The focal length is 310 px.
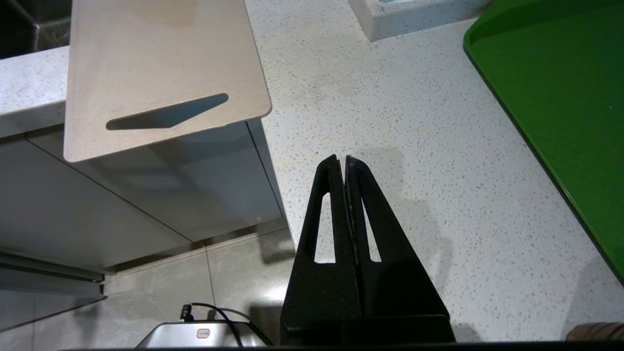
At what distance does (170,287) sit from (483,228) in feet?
3.464

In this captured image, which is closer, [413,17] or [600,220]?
[600,220]

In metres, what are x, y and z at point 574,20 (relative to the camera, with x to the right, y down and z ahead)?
(0.382, -0.227, 0.453)

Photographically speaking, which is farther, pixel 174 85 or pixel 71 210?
pixel 71 210

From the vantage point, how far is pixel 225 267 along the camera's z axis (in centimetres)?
113.4

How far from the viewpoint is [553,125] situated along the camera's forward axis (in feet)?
1.235

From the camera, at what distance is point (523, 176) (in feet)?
1.175

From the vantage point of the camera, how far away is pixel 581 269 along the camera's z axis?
12.45 inches

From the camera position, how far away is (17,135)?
0.441 m

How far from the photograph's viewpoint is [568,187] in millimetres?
342

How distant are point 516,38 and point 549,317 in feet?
1.199

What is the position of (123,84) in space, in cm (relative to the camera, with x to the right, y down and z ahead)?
(-25.8, -12.5, 42.4)

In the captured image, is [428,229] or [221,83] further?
[221,83]

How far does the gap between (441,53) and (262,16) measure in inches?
10.64

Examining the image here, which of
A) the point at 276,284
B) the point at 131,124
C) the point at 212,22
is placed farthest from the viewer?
the point at 276,284

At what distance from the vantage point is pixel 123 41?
456 millimetres

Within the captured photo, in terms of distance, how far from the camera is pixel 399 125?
39.0 cm

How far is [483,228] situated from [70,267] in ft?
3.658

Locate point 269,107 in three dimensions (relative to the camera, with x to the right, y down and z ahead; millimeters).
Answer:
(-55, -88, 403)

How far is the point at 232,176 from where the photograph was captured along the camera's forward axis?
714mm

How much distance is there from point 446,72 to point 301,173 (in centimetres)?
24.2

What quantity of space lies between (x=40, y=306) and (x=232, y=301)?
24.40 inches

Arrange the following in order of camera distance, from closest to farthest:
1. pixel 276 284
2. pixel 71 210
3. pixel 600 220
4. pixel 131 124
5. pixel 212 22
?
pixel 600 220 < pixel 131 124 < pixel 212 22 < pixel 71 210 < pixel 276 284
